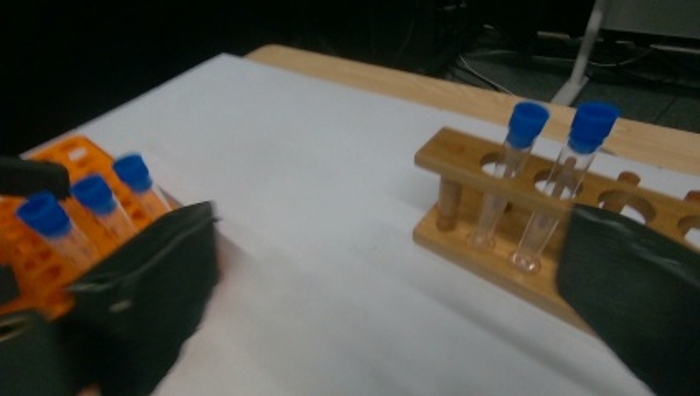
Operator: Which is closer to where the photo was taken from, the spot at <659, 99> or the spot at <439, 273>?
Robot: spot at <439, 273>
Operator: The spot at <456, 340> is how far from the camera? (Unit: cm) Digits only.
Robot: 22
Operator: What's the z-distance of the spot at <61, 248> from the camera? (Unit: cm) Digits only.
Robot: 18
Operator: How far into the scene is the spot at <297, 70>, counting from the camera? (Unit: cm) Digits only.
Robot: 57
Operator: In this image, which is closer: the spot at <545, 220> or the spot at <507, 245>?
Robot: spot at <545, 220>
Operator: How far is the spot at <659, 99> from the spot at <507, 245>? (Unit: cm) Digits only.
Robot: 165
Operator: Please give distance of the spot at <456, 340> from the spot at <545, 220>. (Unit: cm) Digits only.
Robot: 9
